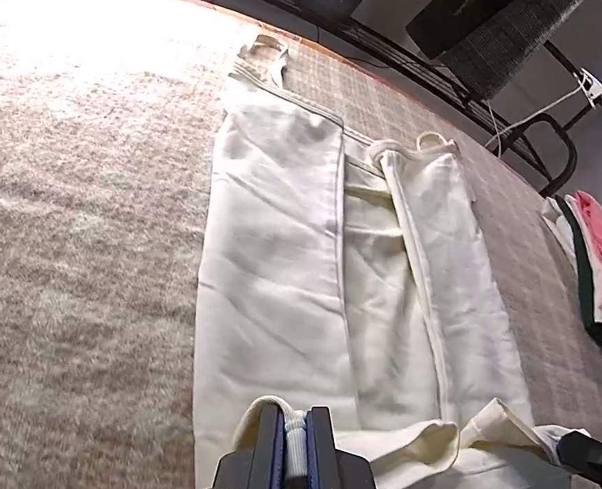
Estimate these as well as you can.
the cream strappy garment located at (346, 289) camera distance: 224 mm
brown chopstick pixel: Can't see any brown chopstick
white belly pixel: White belly not found
